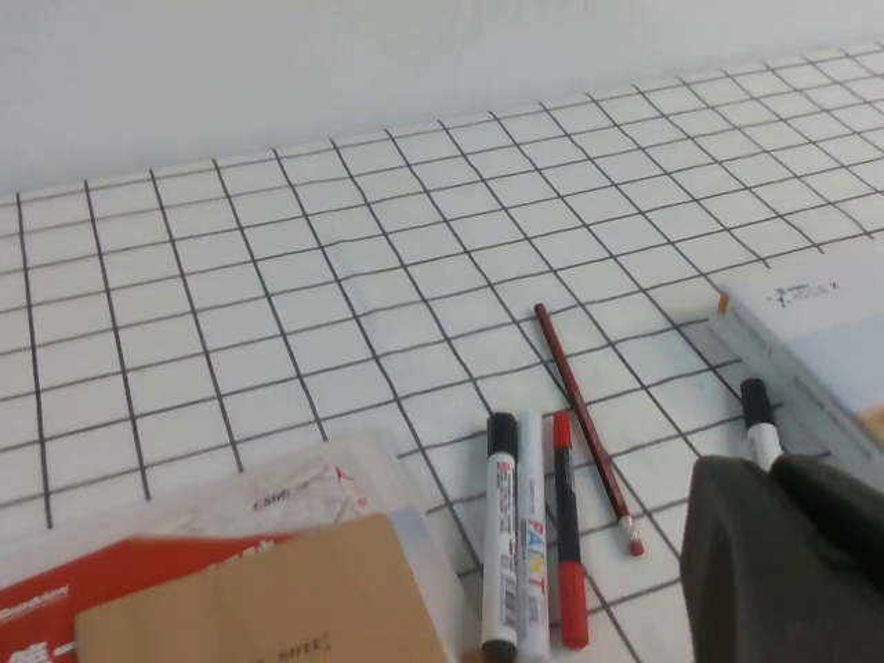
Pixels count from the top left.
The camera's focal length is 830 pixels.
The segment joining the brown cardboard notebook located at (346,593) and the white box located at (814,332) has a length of 0.309 m.
